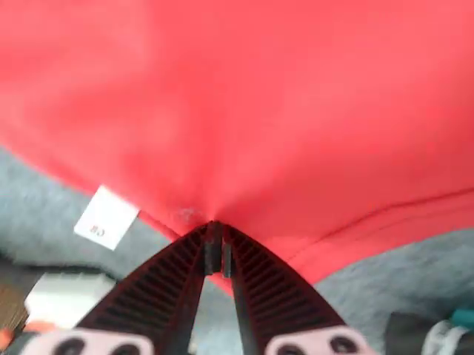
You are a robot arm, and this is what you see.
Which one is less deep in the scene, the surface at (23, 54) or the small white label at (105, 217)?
the surface at (23, 54)

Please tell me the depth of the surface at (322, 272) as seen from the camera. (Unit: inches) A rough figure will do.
6 inches

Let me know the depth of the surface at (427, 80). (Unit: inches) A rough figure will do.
4 inches

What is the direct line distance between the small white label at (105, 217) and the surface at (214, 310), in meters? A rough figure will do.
0.09 meters

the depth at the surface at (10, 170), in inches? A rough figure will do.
6 inches

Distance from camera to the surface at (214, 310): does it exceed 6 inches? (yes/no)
yes

